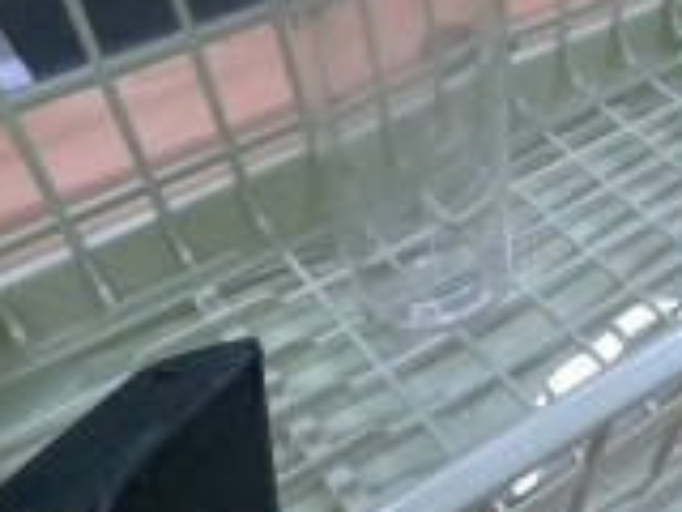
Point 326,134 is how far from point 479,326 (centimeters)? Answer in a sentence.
In the real scene, point 479,326 and point 326,134 are separated by 9.3 cm, point to point.
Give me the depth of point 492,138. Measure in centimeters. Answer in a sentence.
Along the camera's viewing axis, point 492,138 is 27.5 cm out.
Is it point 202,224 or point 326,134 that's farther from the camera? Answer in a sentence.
Between point 202,224 and point 326,134, the one lying at greater depth is point 202,224.
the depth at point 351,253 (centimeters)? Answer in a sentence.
The range from the camera to point 351,253 is 30.8 cm.
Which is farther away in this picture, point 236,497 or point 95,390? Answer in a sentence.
Of the two, point 236,497 and point 95,390, the farther is point 95,390.
